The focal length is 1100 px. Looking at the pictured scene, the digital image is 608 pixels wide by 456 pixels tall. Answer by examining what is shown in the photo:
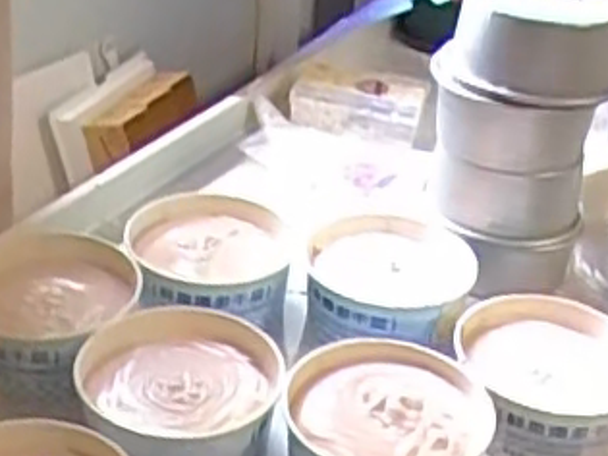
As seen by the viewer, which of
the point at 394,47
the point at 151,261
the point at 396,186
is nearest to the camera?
the point at 151,261

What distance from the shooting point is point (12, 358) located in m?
0.88

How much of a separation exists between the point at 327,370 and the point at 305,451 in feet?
0.32

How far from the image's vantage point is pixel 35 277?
958mm

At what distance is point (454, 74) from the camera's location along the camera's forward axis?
1.00m

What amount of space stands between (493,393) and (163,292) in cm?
29.5

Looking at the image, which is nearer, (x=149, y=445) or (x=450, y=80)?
(x=149, y=445)

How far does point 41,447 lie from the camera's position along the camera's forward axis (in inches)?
30.69

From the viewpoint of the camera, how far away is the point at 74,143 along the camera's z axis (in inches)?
50.47

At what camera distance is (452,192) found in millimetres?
1052

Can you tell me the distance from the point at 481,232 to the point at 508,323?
12.6 centimetres

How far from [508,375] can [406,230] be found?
234 millimetres

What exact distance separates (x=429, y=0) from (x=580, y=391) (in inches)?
25.62

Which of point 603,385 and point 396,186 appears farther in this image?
point 396,186

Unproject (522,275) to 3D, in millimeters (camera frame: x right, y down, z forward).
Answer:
(215, 47, 1087)

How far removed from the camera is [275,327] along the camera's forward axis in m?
0.98

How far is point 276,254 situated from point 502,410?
292mm

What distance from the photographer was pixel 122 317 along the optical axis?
90.1 centimetres

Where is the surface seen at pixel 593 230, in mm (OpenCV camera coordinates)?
(324, 3, 1229)

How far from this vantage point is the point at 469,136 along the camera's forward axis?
1.01 meters

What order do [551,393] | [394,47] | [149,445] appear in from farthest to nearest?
1. [394,47]
2. [551,393]
3. [149,445]

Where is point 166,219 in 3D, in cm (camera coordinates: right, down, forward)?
(-13.1, -0.8, 105.3)

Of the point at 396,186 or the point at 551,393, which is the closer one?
the point at 551,393
